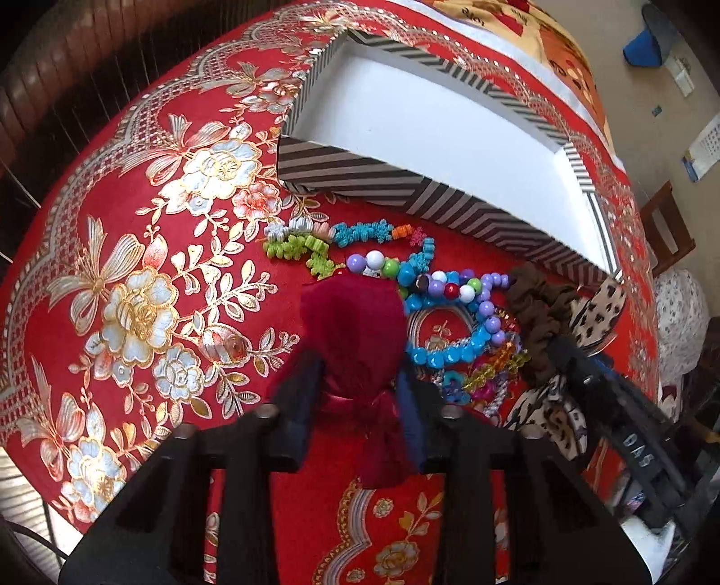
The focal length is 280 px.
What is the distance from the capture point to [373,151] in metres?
0.180

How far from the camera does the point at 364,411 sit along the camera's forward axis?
0.361 ft

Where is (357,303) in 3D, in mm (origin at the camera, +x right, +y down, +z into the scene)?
(1, 3, 96)

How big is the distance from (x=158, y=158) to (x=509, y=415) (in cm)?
29.4

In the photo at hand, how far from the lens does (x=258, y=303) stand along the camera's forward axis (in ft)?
0.435

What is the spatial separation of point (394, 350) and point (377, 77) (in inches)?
10.64

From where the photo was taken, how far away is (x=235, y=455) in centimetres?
5.8

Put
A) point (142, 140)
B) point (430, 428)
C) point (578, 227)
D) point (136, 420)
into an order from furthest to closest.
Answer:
point (578, 227), point (142, 140), point (136, 420), point (430, 428)

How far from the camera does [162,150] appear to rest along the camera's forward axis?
14.2 centimetres

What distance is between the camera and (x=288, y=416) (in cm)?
7.6

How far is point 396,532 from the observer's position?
11.2 cm

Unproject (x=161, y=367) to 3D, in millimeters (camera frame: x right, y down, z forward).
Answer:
(-97, 36, 110)

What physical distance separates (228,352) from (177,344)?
0.028 m

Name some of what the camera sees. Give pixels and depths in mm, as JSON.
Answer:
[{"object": "dark red bow", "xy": [353, 333], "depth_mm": 99}]

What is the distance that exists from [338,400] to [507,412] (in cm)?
11.8

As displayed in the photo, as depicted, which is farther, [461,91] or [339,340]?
[461,91]

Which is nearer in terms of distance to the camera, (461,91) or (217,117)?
(217,117)

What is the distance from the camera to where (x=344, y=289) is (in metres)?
0.097
